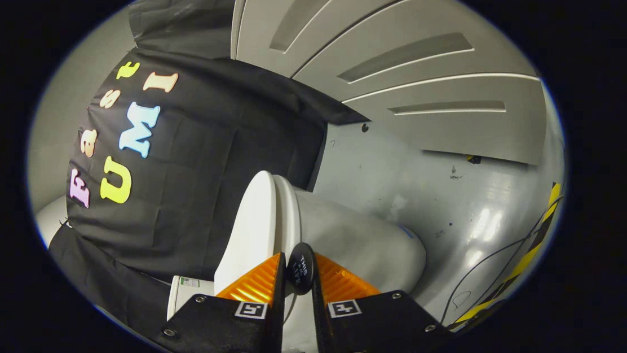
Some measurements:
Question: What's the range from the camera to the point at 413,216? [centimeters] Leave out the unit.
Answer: 49.6

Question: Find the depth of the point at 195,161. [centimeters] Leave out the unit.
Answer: 92.8

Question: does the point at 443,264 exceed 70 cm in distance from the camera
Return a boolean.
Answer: False

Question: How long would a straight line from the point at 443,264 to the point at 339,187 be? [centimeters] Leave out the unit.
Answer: 60.7

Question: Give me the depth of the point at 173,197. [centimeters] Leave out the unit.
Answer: 87.4

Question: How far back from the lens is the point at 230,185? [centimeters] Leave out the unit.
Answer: 100.1

